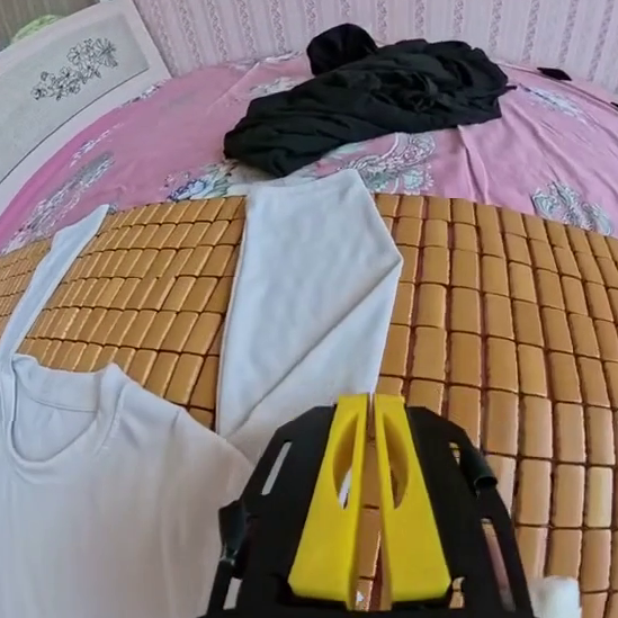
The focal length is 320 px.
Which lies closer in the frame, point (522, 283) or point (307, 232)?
point (522, 283)

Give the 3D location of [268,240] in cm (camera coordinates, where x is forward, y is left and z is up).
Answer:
(27.7, 3.5, 5.9)

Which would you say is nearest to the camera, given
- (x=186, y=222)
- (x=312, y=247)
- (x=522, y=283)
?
(x=522, y=283)

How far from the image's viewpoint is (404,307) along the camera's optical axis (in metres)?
0.213

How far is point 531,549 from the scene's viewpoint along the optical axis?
103 millimetres

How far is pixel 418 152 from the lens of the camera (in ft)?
1.140

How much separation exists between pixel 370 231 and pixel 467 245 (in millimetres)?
80

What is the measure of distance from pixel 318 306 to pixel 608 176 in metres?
0.444

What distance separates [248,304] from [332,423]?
0.155m

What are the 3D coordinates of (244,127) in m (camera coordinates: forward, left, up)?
(0.394, 0.090, 0.239)

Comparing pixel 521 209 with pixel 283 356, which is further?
pixel 521 209

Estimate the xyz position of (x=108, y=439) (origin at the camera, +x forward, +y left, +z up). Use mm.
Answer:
(193, 148, -81)

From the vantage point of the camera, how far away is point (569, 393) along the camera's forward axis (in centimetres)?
15.0

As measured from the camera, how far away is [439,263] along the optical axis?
23.2 cm

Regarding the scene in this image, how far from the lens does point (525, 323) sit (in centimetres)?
18.7

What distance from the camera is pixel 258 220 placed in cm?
29.7

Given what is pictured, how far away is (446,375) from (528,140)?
41.0 centimetres

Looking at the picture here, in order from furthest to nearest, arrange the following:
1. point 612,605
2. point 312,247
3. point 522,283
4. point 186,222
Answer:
point 186,222 → point 312,247 → point 522,283 → point 612,605

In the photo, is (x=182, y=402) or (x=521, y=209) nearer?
(x=182, y=402)

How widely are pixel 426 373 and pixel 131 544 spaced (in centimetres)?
22.0

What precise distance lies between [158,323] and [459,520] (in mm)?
261

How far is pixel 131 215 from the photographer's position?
39.3 centimetres

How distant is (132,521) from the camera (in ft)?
0.517
